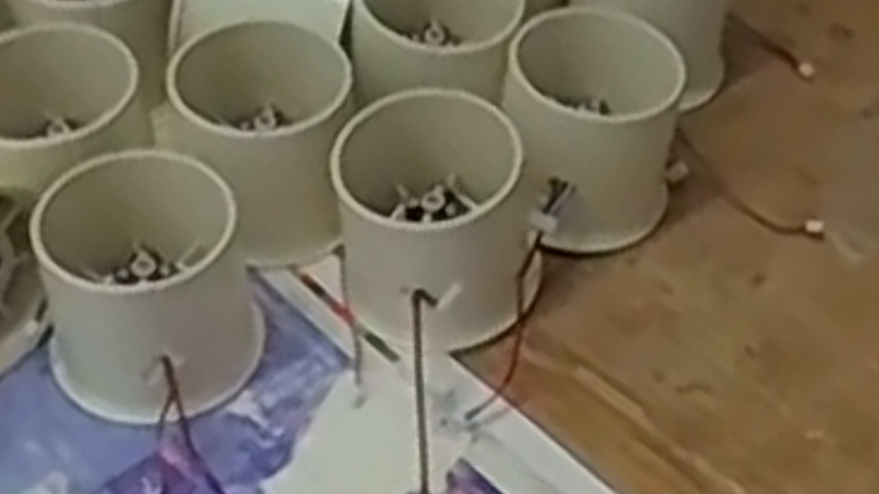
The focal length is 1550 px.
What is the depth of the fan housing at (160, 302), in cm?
41.7
